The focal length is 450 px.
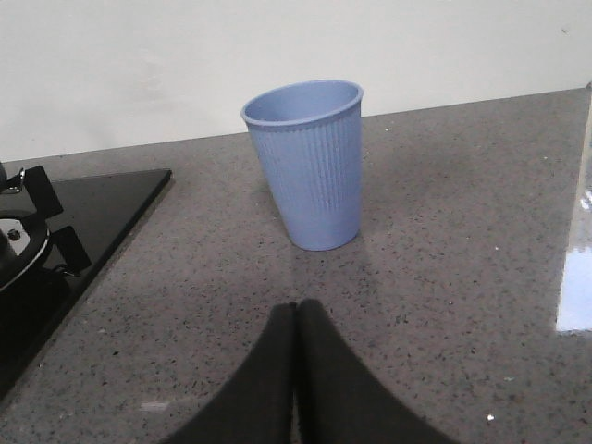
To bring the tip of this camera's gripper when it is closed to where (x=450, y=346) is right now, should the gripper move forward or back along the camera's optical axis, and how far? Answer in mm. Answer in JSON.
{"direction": "forward", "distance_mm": 124}

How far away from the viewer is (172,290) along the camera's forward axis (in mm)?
324

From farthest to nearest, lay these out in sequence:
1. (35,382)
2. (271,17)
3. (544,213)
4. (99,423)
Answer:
(271,17), (544,213), (35,382), (99,423)

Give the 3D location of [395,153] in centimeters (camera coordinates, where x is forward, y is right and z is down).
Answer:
(45.0, 9.5, -5.9)

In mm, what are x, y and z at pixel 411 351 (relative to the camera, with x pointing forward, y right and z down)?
(242, 59, 74)

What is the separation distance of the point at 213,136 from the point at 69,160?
19.2 cm

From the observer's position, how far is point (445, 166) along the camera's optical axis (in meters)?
0.412

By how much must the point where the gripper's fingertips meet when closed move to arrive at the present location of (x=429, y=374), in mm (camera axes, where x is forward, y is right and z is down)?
(112, 65, 49)

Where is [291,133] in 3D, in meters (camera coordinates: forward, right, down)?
(0.271, -0.005, -0.047)

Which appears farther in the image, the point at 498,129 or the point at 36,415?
the point at 498,129

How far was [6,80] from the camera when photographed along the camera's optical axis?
0.580 m

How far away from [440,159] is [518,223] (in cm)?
11.9

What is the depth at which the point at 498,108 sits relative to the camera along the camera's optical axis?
0.497m

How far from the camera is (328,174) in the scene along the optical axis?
0.290 m

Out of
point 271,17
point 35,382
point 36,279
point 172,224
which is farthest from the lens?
point 271,17

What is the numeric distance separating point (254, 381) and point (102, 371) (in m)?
0.231

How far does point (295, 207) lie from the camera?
12.19 inches

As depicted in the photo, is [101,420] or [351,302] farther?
[351,302]

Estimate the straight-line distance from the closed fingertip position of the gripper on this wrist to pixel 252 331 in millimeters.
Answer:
166

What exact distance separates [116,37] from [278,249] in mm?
358

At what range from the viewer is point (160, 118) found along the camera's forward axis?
1.906ft

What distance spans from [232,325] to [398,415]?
0.745ft

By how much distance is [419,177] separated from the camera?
15.88 inches

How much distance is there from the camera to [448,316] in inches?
10.18

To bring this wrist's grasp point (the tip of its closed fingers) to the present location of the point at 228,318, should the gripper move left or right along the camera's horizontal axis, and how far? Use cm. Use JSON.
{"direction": "left", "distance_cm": 4.6}

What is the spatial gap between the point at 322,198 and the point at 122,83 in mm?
380

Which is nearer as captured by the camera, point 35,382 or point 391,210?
point 35,382
